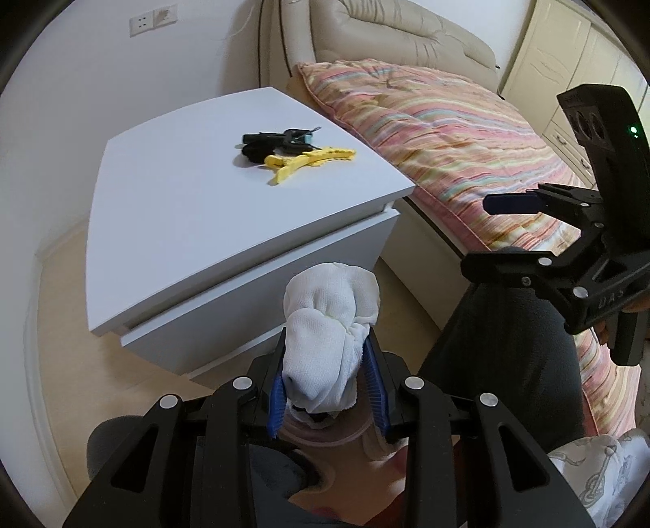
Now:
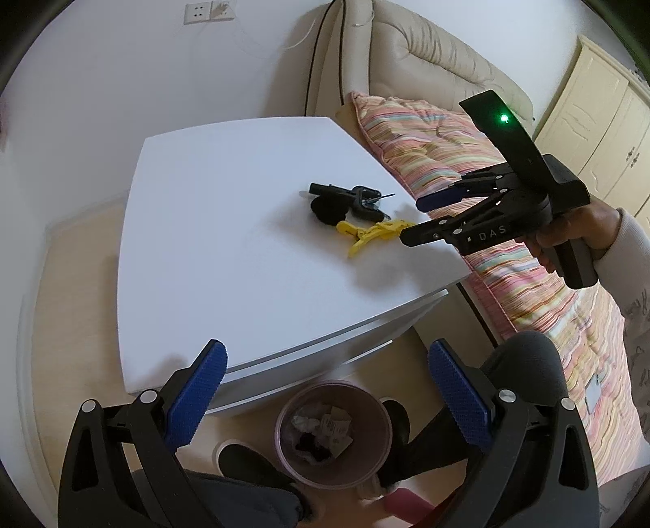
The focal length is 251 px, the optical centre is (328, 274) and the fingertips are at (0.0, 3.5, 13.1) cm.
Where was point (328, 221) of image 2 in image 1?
[259, 161]
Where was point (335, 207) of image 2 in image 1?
[264, 147]
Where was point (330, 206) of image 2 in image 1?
[261, 148]
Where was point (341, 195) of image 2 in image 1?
[271, 138]
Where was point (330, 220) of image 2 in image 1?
[260, 158]
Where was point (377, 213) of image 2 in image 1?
[306, 146]
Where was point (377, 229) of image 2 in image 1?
[304, 156]
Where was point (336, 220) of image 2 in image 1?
[264, 157]
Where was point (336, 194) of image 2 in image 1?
[265, 138]
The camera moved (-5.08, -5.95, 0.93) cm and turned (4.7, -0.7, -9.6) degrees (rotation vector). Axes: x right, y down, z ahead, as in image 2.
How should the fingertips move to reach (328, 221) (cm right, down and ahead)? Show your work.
Match in image 1: (259, 161)
Lens distortion: too large to triangulate
Depth by eye ≈ 23.9 cm
Right of the camera ≈ 0.0 cm
Down from the camera ≈ -5.2 cm
Offset = (right, down, depth) - fingertips = (0.0, -5.2, 23.9) - (0.0, 3.5, 13.1) = (0.0, -8.7, 10.8) cm
Between the fingers? no
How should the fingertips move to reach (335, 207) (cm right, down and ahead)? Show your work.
Match in image 1: (264, 147)
Lens distortion: too large to triangulate
Depth by eye ≈ 24.1 cm
Right of the camera ≈ 0.8 cm
Down from the camera ≈ -6.7 cm
Offset = (right, down, depth) - fingertips = (0.8, -6.7, 24.1) - (0.0, 3.5, 13.1) = (0.8, -10.2, 11.0) cm
Between the fingers? no
